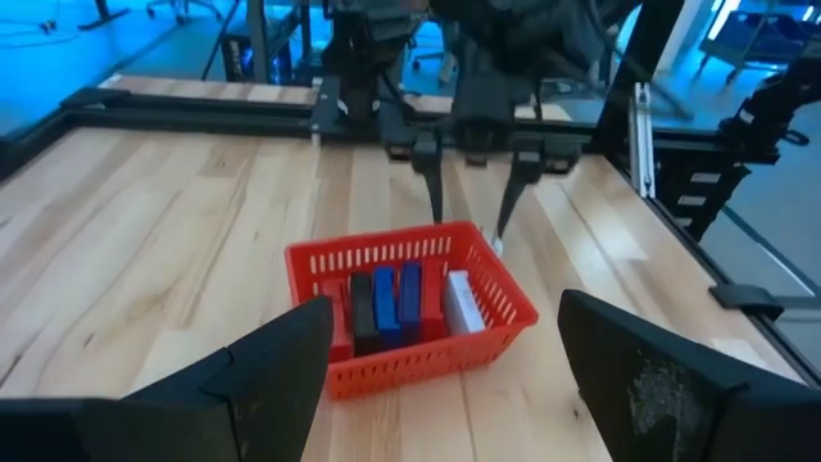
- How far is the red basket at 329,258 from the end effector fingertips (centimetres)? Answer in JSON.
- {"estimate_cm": 22.0}
